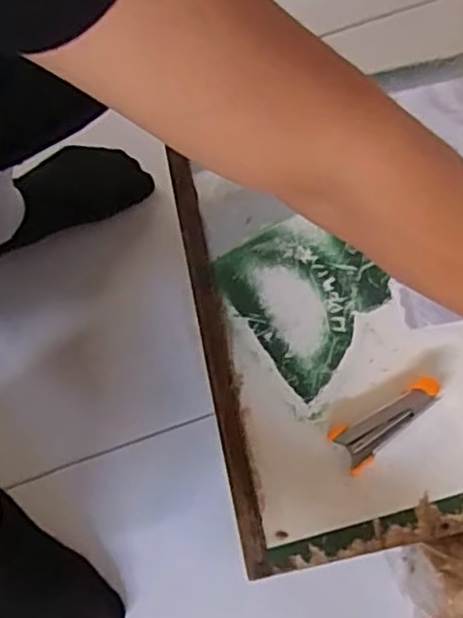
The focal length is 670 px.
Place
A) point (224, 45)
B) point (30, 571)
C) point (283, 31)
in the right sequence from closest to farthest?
point (224, 45), point (283, 31), point (30, 571)

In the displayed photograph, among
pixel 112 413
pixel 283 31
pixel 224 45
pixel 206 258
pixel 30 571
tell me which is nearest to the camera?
pixel 224 45

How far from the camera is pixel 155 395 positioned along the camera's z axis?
2.274ft

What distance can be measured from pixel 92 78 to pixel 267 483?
0.34 metres

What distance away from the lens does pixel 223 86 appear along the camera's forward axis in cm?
25.0

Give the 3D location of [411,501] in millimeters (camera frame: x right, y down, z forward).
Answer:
(133, 143, 485)

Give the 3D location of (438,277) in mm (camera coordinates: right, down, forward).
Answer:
(104, -15, 328)

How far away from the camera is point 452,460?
49.0 centimetres

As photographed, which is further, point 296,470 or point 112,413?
point 112,413

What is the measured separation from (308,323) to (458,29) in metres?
0.53

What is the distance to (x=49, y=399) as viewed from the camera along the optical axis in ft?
2.28

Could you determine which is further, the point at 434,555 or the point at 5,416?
the point at 5,416

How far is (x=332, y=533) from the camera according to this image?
489 millimetres

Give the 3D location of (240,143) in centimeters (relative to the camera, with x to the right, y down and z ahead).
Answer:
(0.4, -6.5, 26.7)

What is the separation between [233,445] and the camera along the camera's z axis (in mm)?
519

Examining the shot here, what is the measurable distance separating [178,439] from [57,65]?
0.48 metres

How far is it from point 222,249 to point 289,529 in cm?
23.0

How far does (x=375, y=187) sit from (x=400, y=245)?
41mm

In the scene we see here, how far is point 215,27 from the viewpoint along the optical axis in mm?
247

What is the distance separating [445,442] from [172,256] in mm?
360

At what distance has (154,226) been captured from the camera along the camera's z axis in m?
0.75

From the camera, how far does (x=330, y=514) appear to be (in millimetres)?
490

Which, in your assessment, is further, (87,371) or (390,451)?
(87,371)
